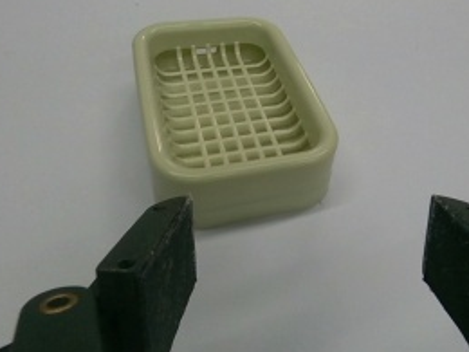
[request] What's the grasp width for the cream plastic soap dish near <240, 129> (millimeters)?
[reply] 83 mm
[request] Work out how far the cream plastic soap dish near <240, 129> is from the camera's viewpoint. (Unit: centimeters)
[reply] 19.9 cm
